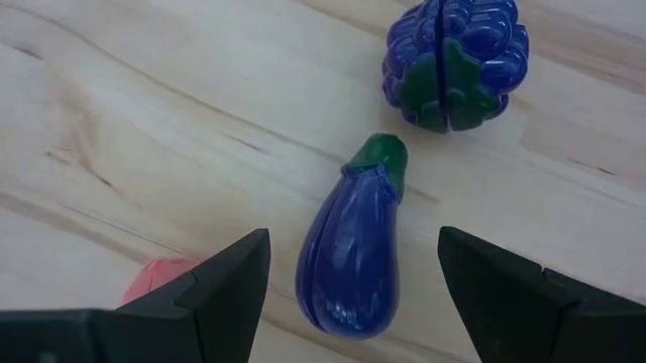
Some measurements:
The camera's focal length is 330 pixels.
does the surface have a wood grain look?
yes, it's pale with visible wood grain and knots.

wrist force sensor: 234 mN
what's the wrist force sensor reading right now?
234 mN

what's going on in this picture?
a dark gripper is over a pale wooden surface with a toy eggplant between its fingers, a bumpy blue-purple toy that looks like grapes near the top, and a pinkish-red object partly hidden at the lower left.

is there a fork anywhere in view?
no, there's no fork in the photo.

